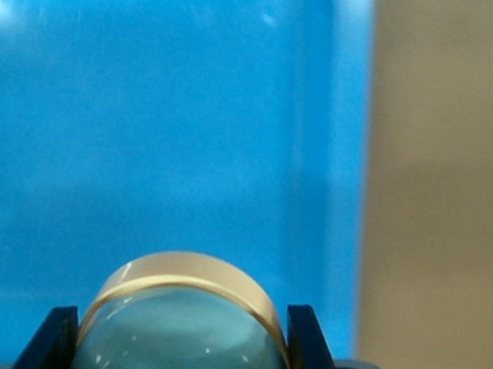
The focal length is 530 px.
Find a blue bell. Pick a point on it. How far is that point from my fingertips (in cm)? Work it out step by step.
Where the fingertips would meet: at (181, 327), depth ≈ 16.4 cm
Blue bell: at (178, 330), depth ≈ 12.6 cm
Ahead = object depth − fingertip depth = 12.6 − 16.4 = -3.8 cm
Right of the fingertips ≈ 0.2 cm
Down from the fingertips ≈ -1.3 cm
Distance = √(ahead² + right² + down²) = √((-3.8)² + 0.2² + (-1.3)²) = 4.0 cm
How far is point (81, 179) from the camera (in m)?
0.251
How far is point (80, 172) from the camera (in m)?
0.250
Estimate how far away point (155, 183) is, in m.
0.252
